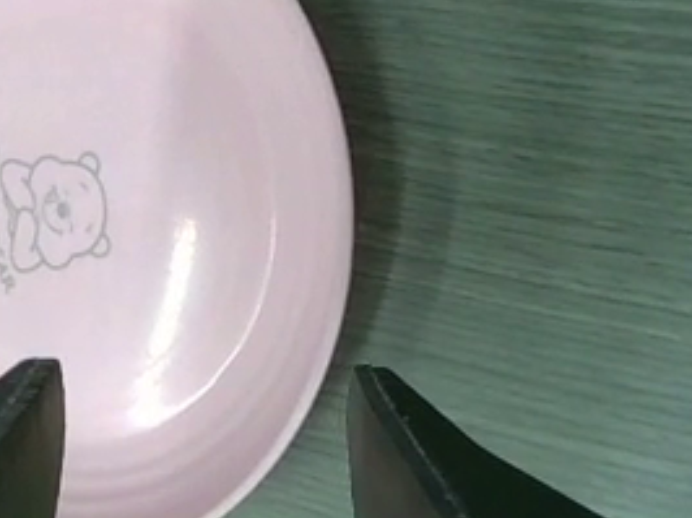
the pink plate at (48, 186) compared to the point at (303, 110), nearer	point at (303, 110)
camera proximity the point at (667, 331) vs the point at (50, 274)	point at (667, 331)
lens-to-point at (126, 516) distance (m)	0.27
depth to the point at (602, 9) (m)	0.24
